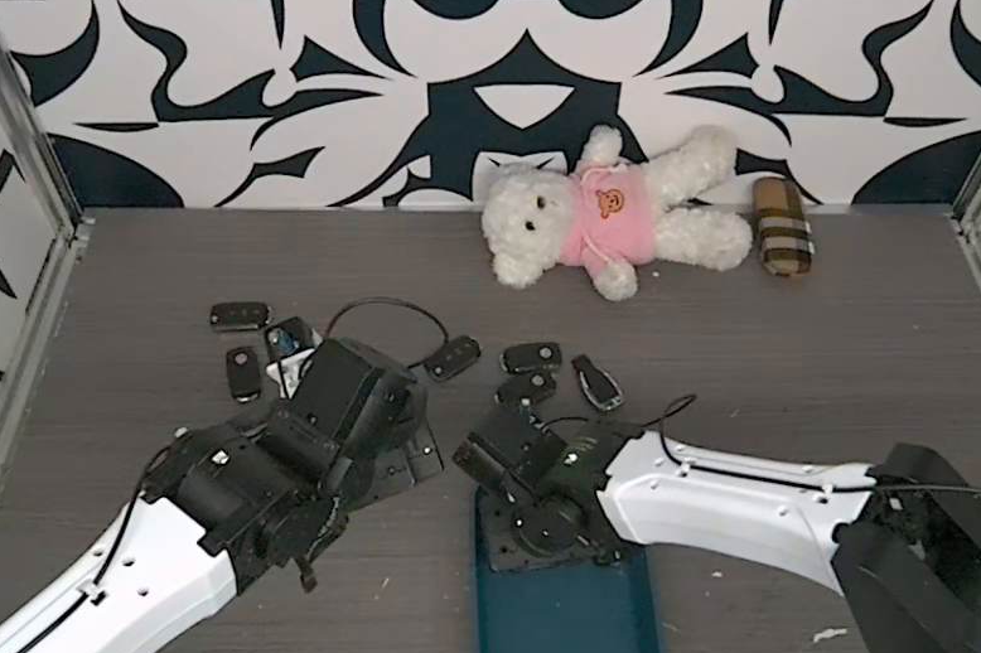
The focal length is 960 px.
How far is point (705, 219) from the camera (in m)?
1.103
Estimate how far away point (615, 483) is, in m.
0.632
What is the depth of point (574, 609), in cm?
89.9
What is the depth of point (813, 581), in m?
0.543
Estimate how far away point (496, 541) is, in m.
0.823
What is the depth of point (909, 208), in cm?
125.8
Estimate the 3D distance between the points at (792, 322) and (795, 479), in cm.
60.2
